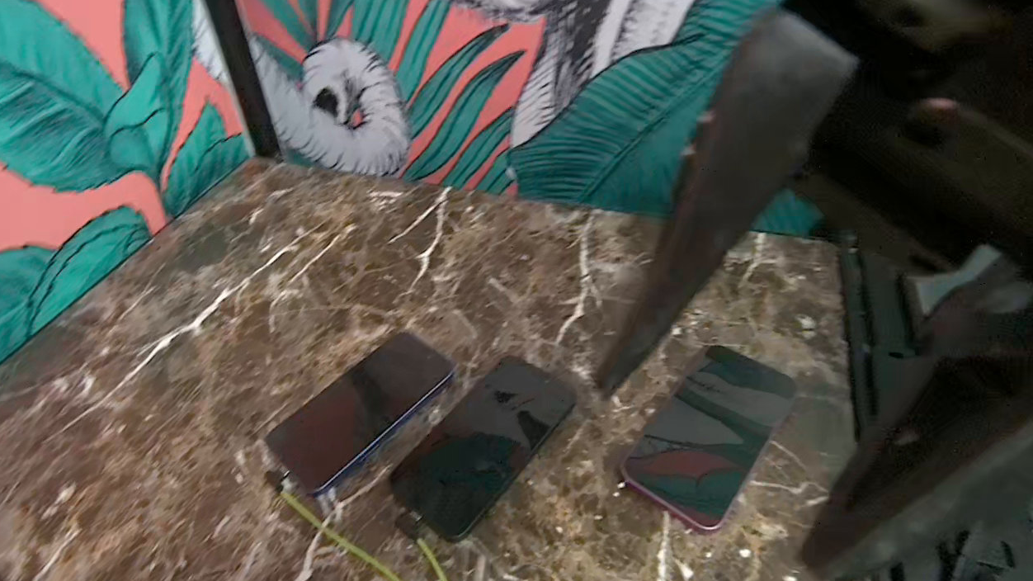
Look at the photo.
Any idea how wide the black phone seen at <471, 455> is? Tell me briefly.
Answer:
Around 7.0 centimeters, I'd say.
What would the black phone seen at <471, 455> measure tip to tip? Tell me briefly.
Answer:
Estimated 14.7 centimeters.
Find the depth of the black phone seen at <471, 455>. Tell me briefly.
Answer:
Around 40.3 centimeters.
